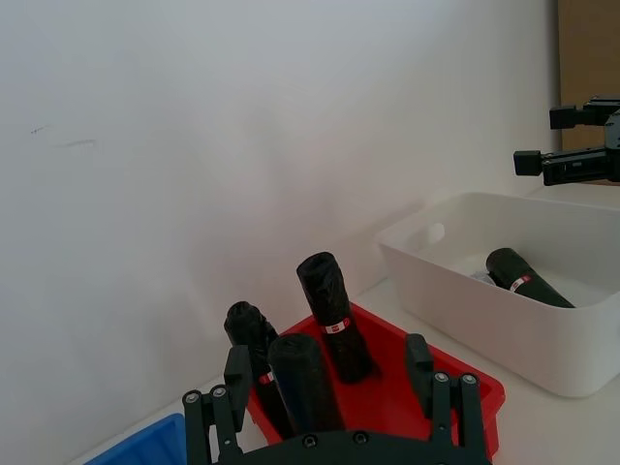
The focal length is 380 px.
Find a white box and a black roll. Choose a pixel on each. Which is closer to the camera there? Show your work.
White box: at (565, 349), depth ≈ 33.0 cm
Black roll: at (295, 356), depth ≈ 27.9 cm
Compare the depths: 27.9 < 33.0
Closer: black roll
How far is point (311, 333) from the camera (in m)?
0.487
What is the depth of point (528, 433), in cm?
34.9
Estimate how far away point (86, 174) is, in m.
0.423
